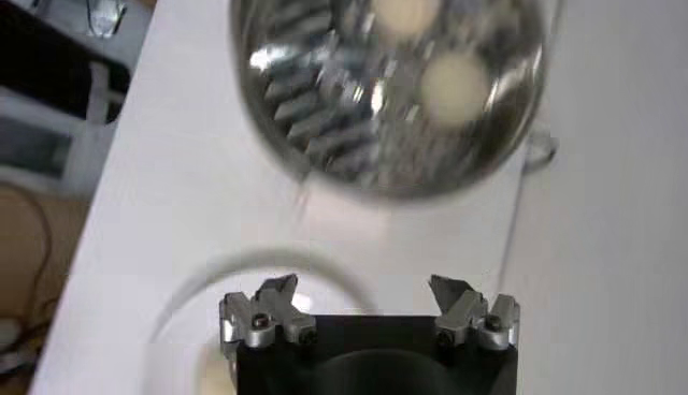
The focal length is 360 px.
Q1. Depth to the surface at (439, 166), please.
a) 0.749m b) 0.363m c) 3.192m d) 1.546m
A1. b)

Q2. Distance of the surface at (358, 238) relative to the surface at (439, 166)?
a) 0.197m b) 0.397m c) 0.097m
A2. a)

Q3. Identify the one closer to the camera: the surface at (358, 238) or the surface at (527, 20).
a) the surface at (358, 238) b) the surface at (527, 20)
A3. b)

